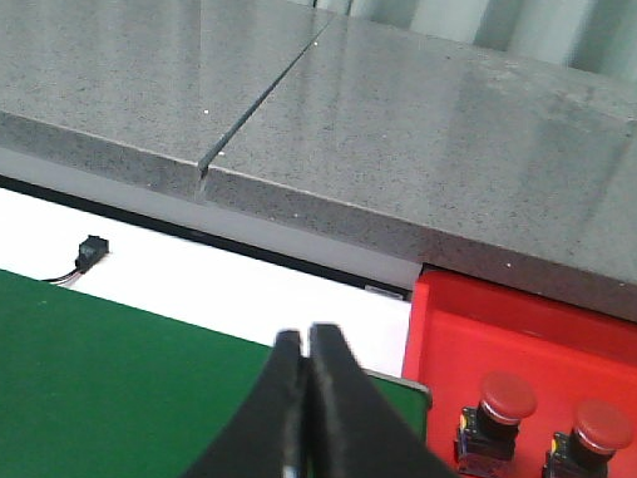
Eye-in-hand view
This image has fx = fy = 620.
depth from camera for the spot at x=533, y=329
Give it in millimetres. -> approximately 592 millimetres
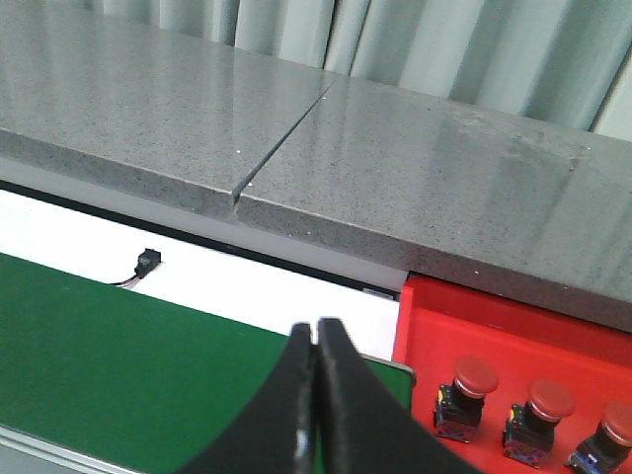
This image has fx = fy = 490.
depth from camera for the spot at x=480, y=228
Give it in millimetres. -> approximately 601 millimetres
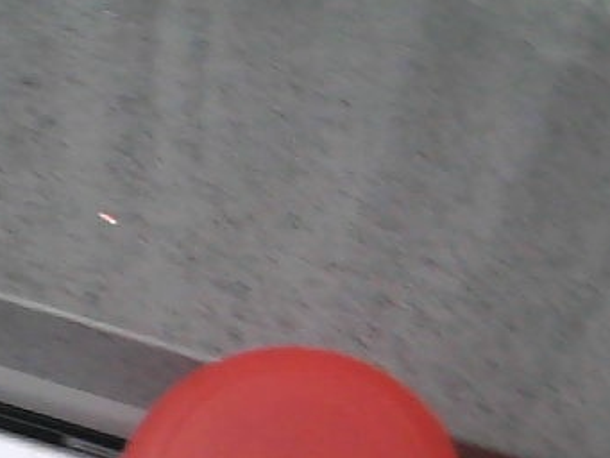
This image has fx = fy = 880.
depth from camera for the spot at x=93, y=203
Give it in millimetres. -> approximately 380 millimetres
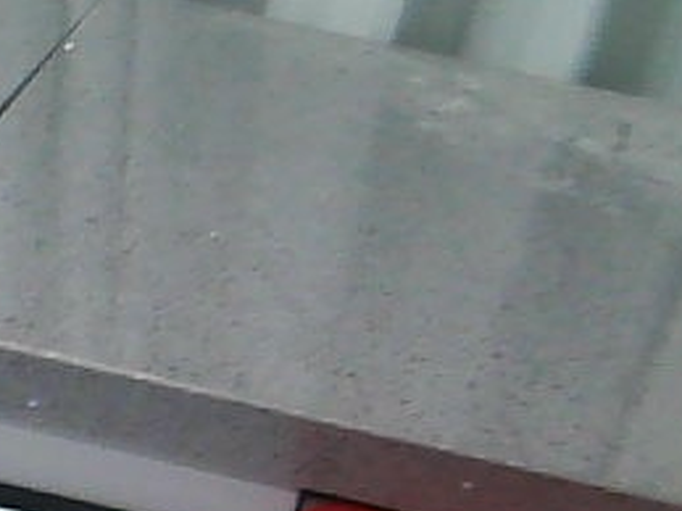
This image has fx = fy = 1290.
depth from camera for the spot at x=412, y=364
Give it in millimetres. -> approximately 627 millimetres
